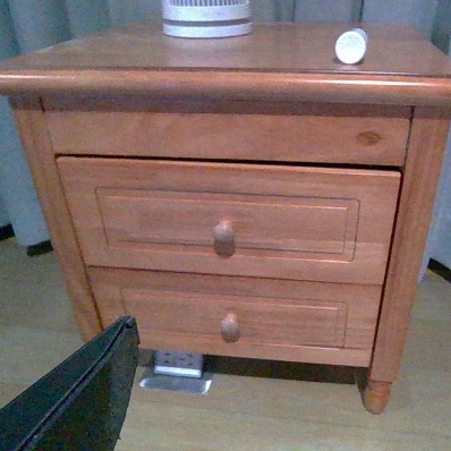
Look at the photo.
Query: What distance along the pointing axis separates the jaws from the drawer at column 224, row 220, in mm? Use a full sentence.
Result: Projected onto the approach axis, the distance from the fingertips to the drawer at column 224, row 220 comes to 371 mm.
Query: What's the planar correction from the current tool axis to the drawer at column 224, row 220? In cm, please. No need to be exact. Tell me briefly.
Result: Shift 7 cm to the left and 17 cm down.
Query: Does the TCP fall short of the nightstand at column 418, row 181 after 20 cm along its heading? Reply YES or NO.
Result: YES.
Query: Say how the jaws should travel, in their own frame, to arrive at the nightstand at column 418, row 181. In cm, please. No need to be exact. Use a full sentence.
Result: Go 13 cm to the right, 12 cm down and 35 cm forward.
